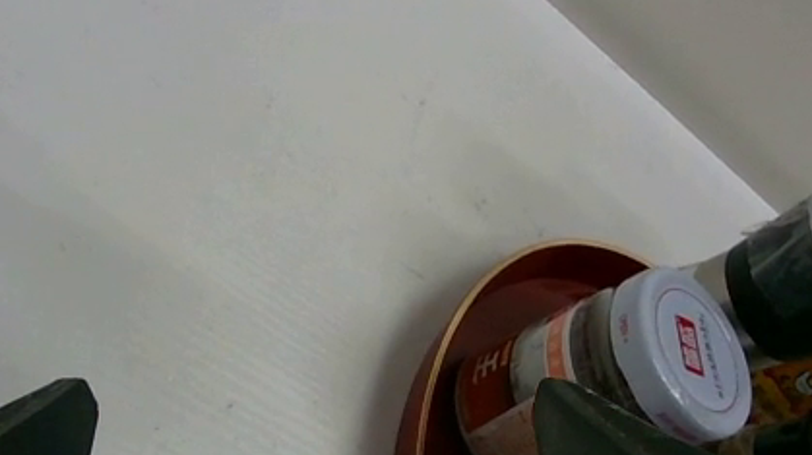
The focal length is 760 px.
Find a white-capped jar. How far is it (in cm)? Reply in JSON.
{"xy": [652, 345], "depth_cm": 23.9}
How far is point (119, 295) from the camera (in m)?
0.25
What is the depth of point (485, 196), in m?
0.38
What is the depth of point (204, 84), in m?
0.31
